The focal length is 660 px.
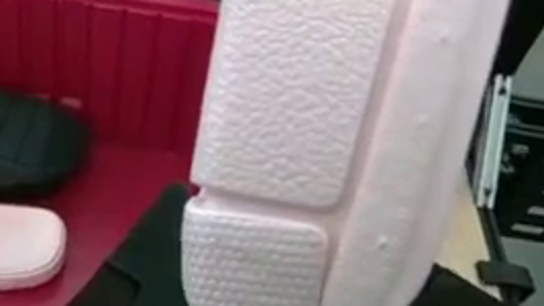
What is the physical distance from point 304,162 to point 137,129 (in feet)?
2.128

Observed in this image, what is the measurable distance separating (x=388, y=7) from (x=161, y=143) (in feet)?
2.188

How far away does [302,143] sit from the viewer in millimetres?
69

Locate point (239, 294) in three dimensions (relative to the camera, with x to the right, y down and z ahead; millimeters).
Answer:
(-4, 14, 70)

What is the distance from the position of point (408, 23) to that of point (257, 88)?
0.016 metres

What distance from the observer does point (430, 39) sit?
0.215ft

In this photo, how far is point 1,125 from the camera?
23.79 inches

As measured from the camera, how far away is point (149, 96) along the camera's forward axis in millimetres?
671

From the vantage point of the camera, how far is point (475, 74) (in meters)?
0.067

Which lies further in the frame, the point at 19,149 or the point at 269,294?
the point at 19,149

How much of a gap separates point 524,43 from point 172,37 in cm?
40.5

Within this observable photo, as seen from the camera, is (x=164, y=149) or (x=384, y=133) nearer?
(x=384, y=133)

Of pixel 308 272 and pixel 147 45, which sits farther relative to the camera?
pixel 147 45

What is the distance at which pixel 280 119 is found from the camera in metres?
0.069

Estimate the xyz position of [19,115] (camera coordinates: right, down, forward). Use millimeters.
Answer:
(-246, -36, 620)

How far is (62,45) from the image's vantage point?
618mm

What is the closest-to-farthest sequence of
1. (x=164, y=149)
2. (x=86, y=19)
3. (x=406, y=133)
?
(x=406, y=133)
(x=86, y=19)
(x=164, y=149)

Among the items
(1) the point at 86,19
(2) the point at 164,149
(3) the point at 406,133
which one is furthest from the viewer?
(2) the point at 164,149

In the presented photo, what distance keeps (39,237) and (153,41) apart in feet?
0.694

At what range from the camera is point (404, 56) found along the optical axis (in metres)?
0.066

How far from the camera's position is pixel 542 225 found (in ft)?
3.290

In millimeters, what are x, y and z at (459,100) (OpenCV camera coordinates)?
(18, -5, 67)

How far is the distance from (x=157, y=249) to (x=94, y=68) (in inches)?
23.35
